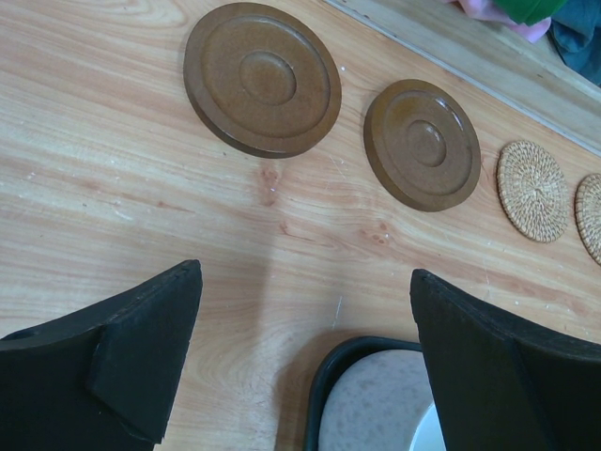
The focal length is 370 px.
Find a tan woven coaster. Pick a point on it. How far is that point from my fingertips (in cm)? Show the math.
Where the fingertips would meet: at (304, 274), depth ≈ 14.9 cm
Tan woven coaster: at (532, 188), depth ≈ 33.9 cm
Ahead = object depth - fingertip depth = 33.9 - 14.9 = 19.0 cm
Right of the fingertips ≈ 21.2 cm
Down from the fingertips ≈ -5.6 cm
Straight-line distance = √(ahead² + right² + down²) = √(19.0² + 21.2² + (-5.6)²) = 29.0 cm
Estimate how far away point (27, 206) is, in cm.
18.6
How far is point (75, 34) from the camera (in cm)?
21.1
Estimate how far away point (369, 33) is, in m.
0.30
